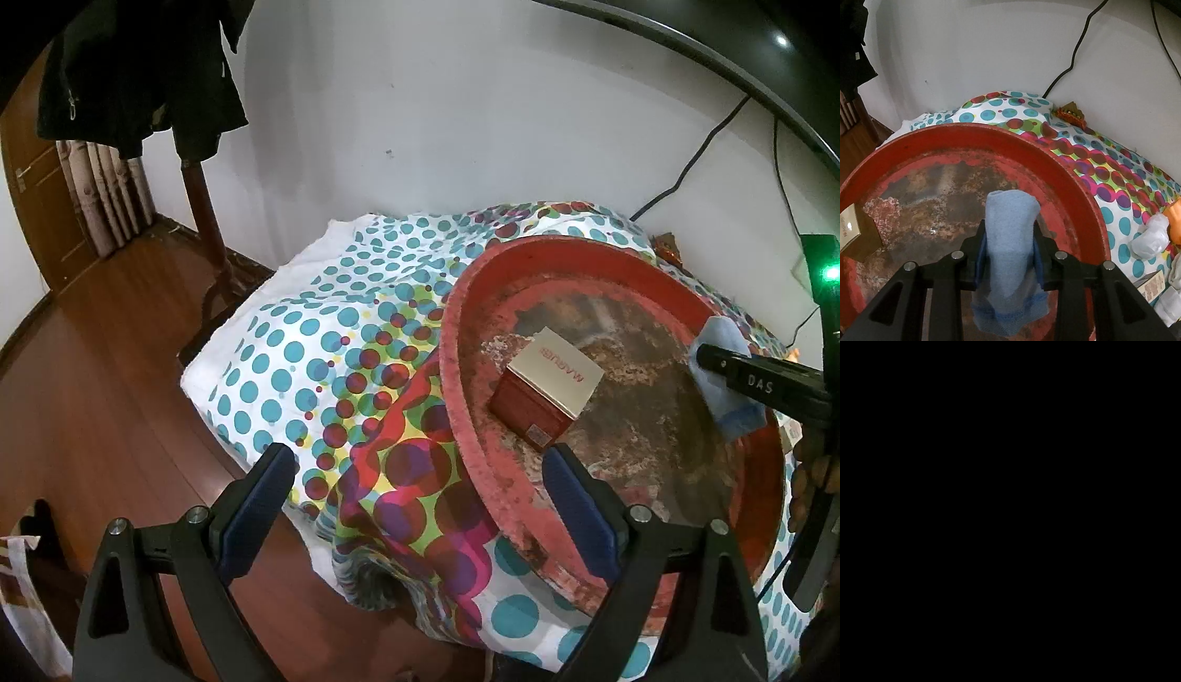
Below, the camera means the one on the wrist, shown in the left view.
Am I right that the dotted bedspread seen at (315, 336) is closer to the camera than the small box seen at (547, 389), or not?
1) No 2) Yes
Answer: 1) No
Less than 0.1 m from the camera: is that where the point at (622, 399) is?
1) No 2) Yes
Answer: 1) No
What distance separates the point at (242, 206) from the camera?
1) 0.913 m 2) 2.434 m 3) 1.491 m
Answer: 1) 0.913 m
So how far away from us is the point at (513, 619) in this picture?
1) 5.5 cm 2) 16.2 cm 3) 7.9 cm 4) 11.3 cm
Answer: 4) 11.3 cm
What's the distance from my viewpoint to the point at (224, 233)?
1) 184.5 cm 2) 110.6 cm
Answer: 2) 110.6 cm
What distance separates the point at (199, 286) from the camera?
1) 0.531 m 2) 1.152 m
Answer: 2) 1.152 m
